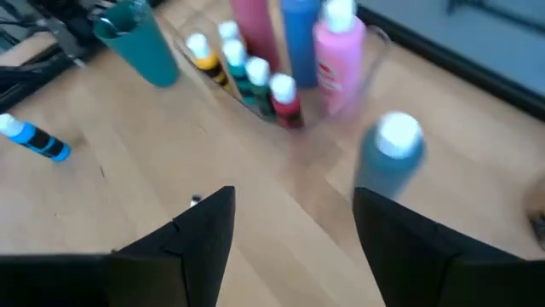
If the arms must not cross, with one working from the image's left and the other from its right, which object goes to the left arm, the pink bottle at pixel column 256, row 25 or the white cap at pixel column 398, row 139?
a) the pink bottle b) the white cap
a
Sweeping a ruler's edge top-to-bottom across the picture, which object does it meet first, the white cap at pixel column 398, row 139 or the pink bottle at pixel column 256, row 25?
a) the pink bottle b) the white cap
a
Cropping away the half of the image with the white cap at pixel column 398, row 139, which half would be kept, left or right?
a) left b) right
a
